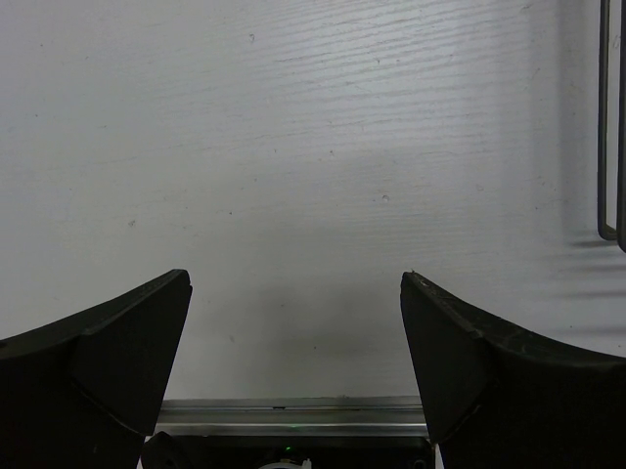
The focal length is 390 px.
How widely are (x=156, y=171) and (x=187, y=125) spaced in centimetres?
3.7

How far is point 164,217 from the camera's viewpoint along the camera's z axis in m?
0.256

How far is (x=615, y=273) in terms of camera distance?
0.218 m

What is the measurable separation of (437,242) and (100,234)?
0.225 m

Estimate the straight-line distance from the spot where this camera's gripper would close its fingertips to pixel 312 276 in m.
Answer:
0.098

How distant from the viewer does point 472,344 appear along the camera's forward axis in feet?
0.271

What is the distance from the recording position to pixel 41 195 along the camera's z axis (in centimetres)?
26.8

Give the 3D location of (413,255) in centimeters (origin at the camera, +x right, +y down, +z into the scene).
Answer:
(6.6, 1.1, 23.4)

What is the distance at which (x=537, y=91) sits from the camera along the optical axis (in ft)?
0.678

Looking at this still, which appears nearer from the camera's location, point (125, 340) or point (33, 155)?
point (125, 340)

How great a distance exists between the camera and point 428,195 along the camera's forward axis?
8.90 inches

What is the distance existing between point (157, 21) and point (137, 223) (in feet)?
0.418

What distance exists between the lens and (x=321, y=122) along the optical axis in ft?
0.748

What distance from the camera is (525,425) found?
2.50 inches

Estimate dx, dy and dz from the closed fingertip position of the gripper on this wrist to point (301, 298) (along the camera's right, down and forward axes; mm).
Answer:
(3, 23, 102)

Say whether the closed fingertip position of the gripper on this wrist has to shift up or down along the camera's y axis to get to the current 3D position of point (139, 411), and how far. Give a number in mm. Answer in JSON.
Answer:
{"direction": "down", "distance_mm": 33}

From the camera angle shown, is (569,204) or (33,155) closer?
(569,204)

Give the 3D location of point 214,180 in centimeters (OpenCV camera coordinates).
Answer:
(-5.8, -3.7, 24.5)

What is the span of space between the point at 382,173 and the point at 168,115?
139mm

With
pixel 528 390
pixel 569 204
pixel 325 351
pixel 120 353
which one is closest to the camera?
pixel 528 390

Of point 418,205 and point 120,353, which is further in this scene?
point 418,205

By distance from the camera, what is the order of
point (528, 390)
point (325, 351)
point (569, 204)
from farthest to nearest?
point (325, 351) > point (569, 204) > point (528, 390)

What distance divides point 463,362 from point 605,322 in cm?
19.7

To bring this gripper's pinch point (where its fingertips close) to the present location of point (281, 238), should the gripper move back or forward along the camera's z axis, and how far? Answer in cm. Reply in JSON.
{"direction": "forward", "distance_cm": 9.6}

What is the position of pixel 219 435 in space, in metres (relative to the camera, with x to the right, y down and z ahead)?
(-0.063, 0.144, 0.279)

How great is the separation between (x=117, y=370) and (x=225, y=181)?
0.163 metres

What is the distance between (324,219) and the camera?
239 mm
